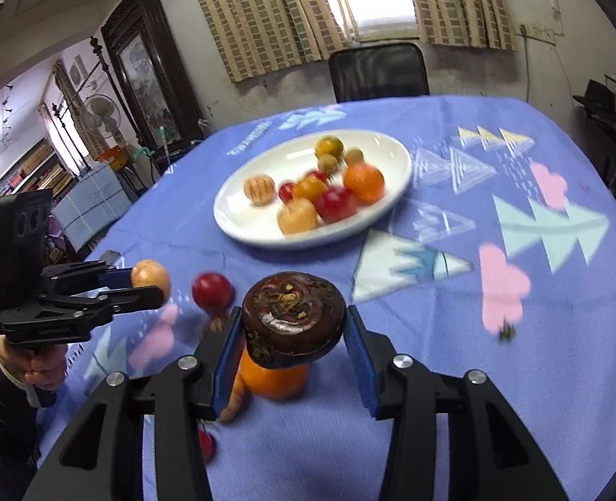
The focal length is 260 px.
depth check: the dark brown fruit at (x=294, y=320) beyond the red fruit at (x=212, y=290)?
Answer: no
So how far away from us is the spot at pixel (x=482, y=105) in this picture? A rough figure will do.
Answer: ~376 millimeters
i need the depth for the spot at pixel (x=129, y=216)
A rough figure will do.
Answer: ~485 millimeters
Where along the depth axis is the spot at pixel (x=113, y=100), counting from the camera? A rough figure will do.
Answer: ~1369 millimeters
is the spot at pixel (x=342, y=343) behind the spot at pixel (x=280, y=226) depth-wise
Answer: no
